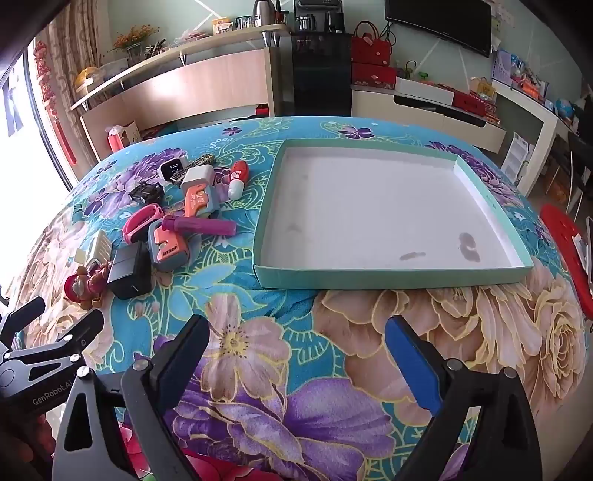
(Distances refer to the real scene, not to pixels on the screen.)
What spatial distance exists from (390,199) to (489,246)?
14.2 cm

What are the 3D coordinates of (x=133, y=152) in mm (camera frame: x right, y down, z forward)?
(-418, -265, 434)

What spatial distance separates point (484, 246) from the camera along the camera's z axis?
199 millimetres

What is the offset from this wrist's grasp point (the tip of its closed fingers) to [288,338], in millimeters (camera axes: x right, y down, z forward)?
(-6, 25, 30)

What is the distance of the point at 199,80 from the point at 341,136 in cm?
136.6

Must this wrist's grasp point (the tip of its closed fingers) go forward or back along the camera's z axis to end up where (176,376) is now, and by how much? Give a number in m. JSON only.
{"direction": "back", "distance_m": 0.059}

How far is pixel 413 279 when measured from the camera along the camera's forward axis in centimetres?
16.5

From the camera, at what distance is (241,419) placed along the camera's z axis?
4.79 inches

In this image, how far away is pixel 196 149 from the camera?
1.238 feet

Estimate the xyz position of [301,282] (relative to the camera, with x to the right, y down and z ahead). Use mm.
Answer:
(5, 22, 176)

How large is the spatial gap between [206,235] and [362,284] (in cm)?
16.7

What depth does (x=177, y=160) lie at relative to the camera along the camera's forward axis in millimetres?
305

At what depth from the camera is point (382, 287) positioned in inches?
6.91

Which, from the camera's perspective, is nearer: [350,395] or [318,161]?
[350,395]

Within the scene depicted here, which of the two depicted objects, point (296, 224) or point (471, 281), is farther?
point (296, 224)

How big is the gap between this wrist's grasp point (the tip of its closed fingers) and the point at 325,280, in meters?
0.05

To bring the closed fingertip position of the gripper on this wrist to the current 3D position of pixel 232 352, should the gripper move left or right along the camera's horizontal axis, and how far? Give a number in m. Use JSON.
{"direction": "left", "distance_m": 0.048}

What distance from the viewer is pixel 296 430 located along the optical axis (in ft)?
0.38

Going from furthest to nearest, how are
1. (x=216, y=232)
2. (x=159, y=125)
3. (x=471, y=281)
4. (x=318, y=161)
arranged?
1. (x=159, y=125)
2. (x=318, y=161)
3. (x=216, y=232)
4. (x=471, y=281)

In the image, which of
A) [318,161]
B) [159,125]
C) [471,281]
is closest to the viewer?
[471,281]

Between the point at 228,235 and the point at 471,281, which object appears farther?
the point at 228,235

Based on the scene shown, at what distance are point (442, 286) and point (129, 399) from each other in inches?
8.69

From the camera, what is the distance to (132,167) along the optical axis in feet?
1.23

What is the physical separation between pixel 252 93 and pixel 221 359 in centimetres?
154.9

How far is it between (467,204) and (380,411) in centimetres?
28.4

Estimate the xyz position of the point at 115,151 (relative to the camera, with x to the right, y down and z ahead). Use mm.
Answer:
(-1188, -685, 1034)

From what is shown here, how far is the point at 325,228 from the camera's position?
0.744ft
